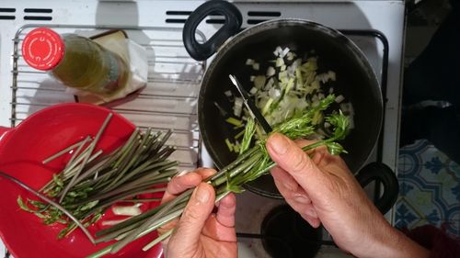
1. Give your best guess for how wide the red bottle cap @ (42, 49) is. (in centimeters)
4.9 centimeters
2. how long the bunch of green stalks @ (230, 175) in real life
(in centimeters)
32.1 centimeters
